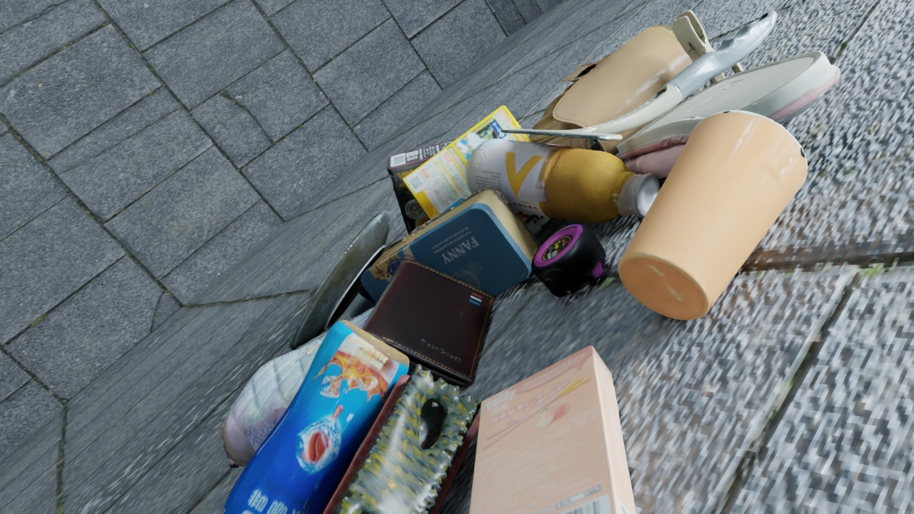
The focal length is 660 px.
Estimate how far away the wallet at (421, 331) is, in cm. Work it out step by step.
Edges: (378, 298), (482, 350)
Real size ≈ 9.8 cm
Apparent size = sqrt((482 - 378)^2 + (350 - 298)^2) = 116 px
Distance from the camera = focal length * real size / apparent size = 660 * 9.8 / 116 = 55.8 cm
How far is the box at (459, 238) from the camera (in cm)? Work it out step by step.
Edges: (370, 300), (515, 215)
Real size ≈ 16.3 cm
Apparent size = sqrt((515 - 370)^2 + (300 - 215)^2) = 168 px
Distance from the camera = focal length * real size / apparent size = 660 * 16.3 / 168 = 64.0 cm
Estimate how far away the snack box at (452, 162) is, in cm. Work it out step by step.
Edges: (417, 201), (519, 124)
Real size ≈ 14.2 cm
Apparent size = sqrt((519 - 417)^2 + (201 - 124)^2) = 128 px
Distance from the camera = focal length * real size / apparent size = 660 * 14.2 / 128 = 73.2 cm
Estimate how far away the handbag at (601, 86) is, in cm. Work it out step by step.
Edges: (532, 140), (670, 27)
Real size ≈ 20.1 cm
Apparent size = sqrt((670 - 532)^2 + (140 - 27)^2) = 178 px
Distance from the camera = focal length * real size / apparent size = 660 * 20.1 / 178 = 74.5 cm
